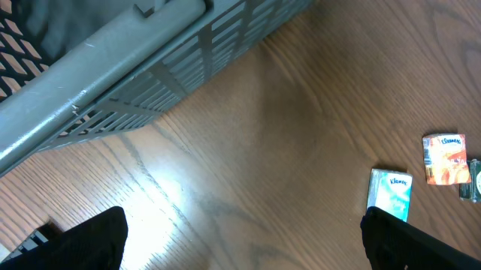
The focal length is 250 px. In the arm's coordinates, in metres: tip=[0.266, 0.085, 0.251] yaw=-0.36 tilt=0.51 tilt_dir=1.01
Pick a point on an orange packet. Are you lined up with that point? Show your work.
Orange packet: pixel (445, 145)
Spot straight below the gripper: (221, 166)
Gap right in the image ≈ 0.326 m
Gap up in the image ≈ 0.034 m
Image right, in the arm's axes = (cos(yaw), sin(yaw)) = (cos(-0.36), sin(-0.36)) = (0.936, -0.352)
Image up, in the arm's axes = (-sin(yaw), cos(yaw)) = (0.352, 0.936)
Move = gap right × image right + gap up × image up = 0.326 × (0.936, -0.352) + 0.034 × (0.352, 0.936) = (0.317, -0.083) m
Goal = tip + move = (0.266, 0.085) + (0.317, -0.083) = (0.583, 0.002) m
Length of the move = √(0.317² + (-0.083)²) = 0.328 m
Lined up (within 0.02 m)? 0.328 ≥ 0.02, so no
